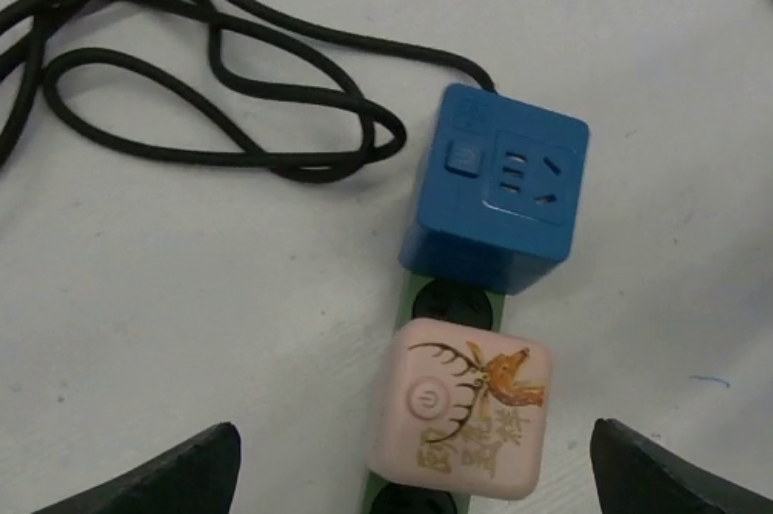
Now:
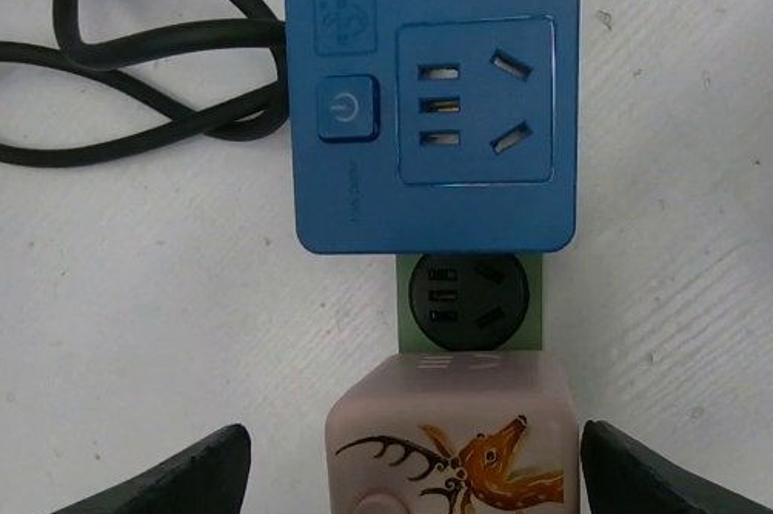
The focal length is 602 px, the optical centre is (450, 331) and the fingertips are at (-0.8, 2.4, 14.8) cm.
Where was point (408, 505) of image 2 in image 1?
[449, 391]
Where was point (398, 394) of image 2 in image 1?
[450, 324]
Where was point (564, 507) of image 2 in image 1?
[541, 409]
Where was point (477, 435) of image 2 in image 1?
[499, 354]
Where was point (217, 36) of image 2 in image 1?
[348, 102]
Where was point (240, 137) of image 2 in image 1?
[299, 179]
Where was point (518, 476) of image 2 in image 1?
[518, 384]
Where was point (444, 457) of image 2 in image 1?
[477, 364]
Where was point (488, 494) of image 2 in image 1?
[499, 393]
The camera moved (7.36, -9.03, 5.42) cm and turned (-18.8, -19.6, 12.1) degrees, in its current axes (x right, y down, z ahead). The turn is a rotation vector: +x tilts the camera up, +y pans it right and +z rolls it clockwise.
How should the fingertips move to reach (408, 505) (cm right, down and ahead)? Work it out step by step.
Match in image 1: (449, 391)
Lens distortion: small
Corrected for the turn = (449, 391) rotated by (18.8, 19.6, -12.1) degrees = (658, 163)
Disparity in y = 163 - 505 = -342 px
Pixels from centre = 163 - 331 = -168 px
Depth = (focal length · move down - pixels from centre · move ahead) / disparity = (602 · (-9.03) - (-168) · 5.42) / (-342) = (-5436.06 - (-910.56)) / (-342) = -4525.5 / (-342) = 13.2 cm
Right of the camera = (x - centre x) · depth / focal length = (408 - 450) · 13.2 / 602 = -0.9 cm
Down from the camera = (y - centre y) · depth / focal length = (505 - 331) · 13.2 / 602 = 3.8 cm
From the fingertips = (right, down, depth) - fingertips = (-0.9, 3.8, 13.2) - (-0.8, 2.4, 14.8) = (-0.1, 1.4, -1.6) cm
Between the fingers? yes
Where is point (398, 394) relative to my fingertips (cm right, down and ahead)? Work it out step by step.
Match in image 1: (450, 324)
Lens distortion: small
Corrected for the turn = (450, 324) rotated by (18.8, 19.6, -12.1) degrees = (647, 87)
Disparity in y = 87 - 394 = -307 px
Pixels from centre = 87 - 331 = -244 px
Depth = (focal length · move down - pixels from centre · move ahead) / disparity = (602 · (-9.03) - (-244) · 5.42) / (-307) = (-5436.06 - (-1322.48)) / (-307) = -4113.58 / (-307) = 13.4 cm
Right of the camera = (x - centre x) · depth / focal length = (398 - 450) · 13.4 / 602 = -1.2 cm
Down from the camera = (y - centre y) · depth / focal length = (394 - 331) · 13.4 / 602 = 1.4 cm
From the fingertips = (right, down, depth) - fingertips = (-1.2, 1.4, 13.4) - (-0.8, 2.4, 14.8) = (-0.4, -1.0, -1.4) cm
Between the fingers? maybe
